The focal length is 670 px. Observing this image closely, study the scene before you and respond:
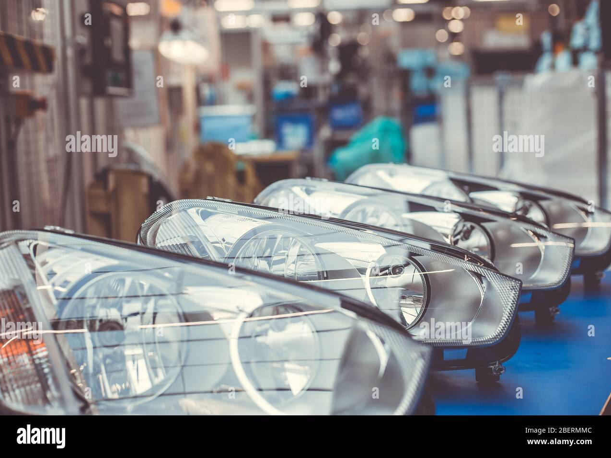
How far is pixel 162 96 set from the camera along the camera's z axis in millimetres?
6369

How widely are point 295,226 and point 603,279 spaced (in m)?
1.02

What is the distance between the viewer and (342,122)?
31.2ft

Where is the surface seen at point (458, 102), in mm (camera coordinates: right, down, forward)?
(1665, -1377, 7265)

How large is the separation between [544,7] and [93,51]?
8.54m

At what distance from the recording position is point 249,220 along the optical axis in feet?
4.41

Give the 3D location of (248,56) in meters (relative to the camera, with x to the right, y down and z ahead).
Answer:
(-0.88, -2.69, 10.41)

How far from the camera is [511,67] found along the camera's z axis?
10.2 meters

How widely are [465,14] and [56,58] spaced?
28.0 ft

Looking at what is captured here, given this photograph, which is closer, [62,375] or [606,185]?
[62,375]

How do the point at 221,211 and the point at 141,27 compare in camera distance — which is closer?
the point at 221,211

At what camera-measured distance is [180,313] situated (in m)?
1.01

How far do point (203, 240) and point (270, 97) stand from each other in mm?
9310

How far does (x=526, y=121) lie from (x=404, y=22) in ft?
22.2

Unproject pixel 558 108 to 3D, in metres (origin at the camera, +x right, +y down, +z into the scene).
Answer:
(1.62, -0.77, 4.29)

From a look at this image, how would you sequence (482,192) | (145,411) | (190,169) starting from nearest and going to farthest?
(145,411), (482,192), (190,169)

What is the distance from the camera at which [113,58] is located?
3670 millimetres

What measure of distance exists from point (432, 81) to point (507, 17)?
1.69m

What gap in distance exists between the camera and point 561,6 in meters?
6.48

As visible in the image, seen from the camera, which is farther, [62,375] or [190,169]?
[190,169]

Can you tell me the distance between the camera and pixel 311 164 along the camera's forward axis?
923 cm

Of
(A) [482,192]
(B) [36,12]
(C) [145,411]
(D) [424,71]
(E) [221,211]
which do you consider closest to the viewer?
(C) [145,411]
